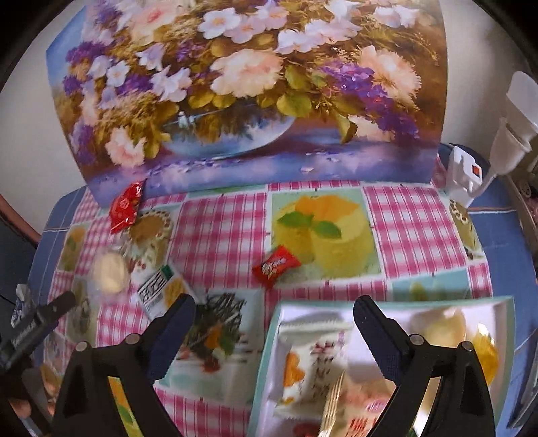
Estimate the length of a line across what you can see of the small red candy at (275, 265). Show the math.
Physical size ≈ 4.4 cm
Opposite edges: (257, 281), (291, 253)
Size in pixels = √((291 − 257)² + (281 − 253)²) = 44 px
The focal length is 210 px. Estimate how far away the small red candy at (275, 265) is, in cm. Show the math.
Distance from the camera = focal length × physical size / size in pixels = 210 × 4.4 / 44 = 21.0 cm
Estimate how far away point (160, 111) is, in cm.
19.4
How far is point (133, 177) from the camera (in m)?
0.267
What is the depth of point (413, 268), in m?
0.183
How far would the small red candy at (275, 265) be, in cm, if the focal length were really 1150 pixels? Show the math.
Distance from the camera = focal length × physical size / size in pixels = 1150 × 4.4 / 44 = 115.0 cm
